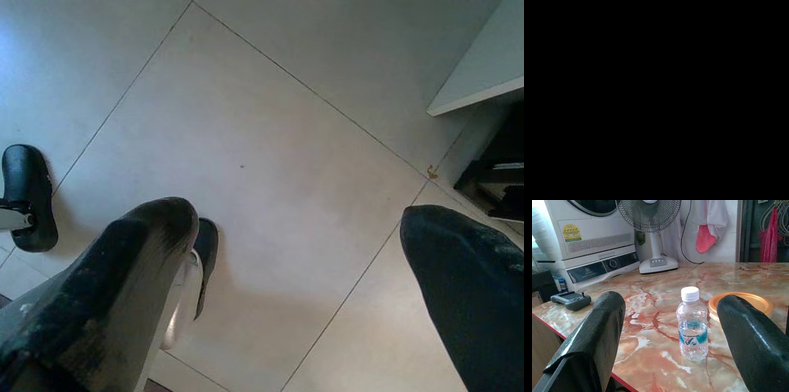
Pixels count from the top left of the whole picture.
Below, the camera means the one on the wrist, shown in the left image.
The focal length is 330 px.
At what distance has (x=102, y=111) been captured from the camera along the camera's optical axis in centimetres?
60.1

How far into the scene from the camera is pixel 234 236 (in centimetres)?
63.0

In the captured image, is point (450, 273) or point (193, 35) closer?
point (450, 273)

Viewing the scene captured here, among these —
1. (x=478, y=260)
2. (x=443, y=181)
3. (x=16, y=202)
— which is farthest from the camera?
(x=443, y=181)

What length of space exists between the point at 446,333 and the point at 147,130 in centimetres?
61.0

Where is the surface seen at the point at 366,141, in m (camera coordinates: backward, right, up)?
(-0.634, 0.199, 0.095)

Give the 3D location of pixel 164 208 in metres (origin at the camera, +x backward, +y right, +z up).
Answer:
(-0.086, -0.025, -0.004)

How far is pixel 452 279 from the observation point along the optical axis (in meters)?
0.076

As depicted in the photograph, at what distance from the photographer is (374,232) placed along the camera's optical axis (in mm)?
646

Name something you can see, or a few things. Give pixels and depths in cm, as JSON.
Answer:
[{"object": "grey tiled floor", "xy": [270, 124], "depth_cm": 62.0}]

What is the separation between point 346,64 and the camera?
614 mm

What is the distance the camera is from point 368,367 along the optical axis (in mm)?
662

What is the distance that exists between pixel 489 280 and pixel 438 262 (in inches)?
0.67

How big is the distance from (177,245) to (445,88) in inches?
26.68

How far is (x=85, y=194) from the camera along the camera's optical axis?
2.009ft

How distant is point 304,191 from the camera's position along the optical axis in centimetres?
63.2

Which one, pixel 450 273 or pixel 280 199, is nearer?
pixel 450 273

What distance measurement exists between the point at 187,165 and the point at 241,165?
102mm
